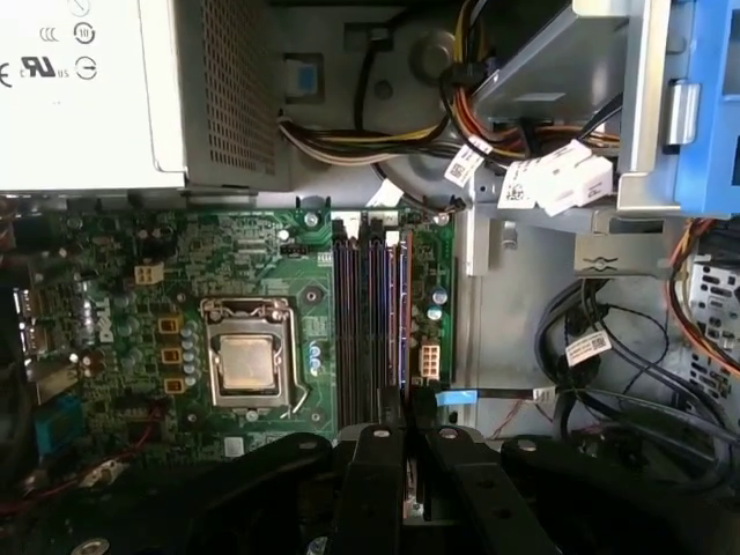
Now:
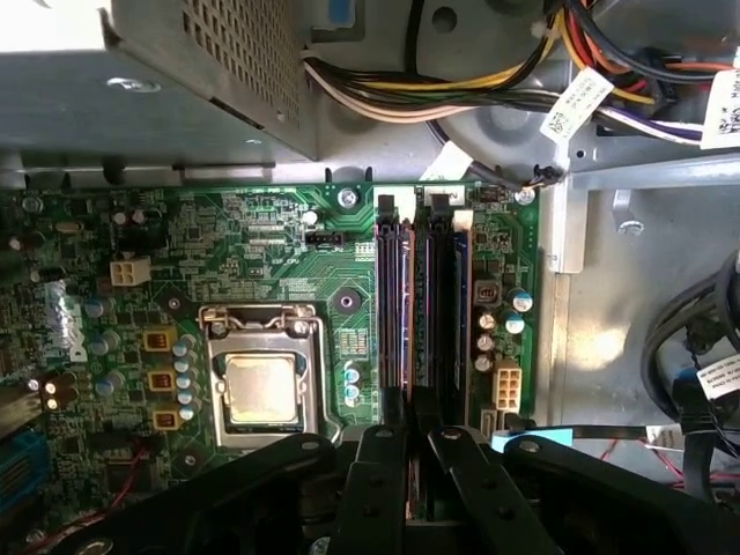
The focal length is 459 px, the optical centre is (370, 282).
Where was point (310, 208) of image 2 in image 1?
[284, 227]
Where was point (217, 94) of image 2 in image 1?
[225, 182]
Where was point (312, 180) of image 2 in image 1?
[286, 206]
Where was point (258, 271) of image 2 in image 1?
[245, 273]
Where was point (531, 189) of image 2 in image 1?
[446, 214]
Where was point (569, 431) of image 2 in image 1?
[474, 392]
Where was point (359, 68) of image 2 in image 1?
[320, 127]
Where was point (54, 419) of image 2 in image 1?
[87, 386]
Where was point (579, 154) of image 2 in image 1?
[482, 188]
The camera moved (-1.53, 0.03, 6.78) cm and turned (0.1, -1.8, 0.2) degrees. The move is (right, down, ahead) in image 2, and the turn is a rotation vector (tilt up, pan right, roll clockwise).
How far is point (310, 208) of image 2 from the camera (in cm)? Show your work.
Same point in image 1: (284, 227)
Lens distortion: small
Corrected for the turn = (284, 227) rotated by (-0.1, 1.8, -0.2) degrees = (299, 228)
Parallax in y = 228 - 208 = 20 px
Pixels from centre = 228 - 282 = -54 px
Depth = (focal length × move down - pixels from centre × move ahead) / parallax = (459 × 0.03 - (-54) × 6.78) / 20 = (13.77 - (-366.12)) / 20 = 379.89 / 20 = 19.0 cm
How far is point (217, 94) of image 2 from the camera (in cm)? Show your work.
Same point in image 1: (225, 182)
Lens distortion: small
Corrected for the turn = (225, 182) rotated by (-0.1, 1.8, -0.2) degrees = (240, 184)
Parallax in y = 184 - 94 = 90 px
Pixels from centre = 184 - 282 = -98 px
Depth = (focal length × move down - pixels from centre × move ahead) / parallax = (459 × 0.03 - (-98) × 6.78) / 90 = (13.77 - (-664.44)) / 90 = 678.21 / 90 = 7.5 cm
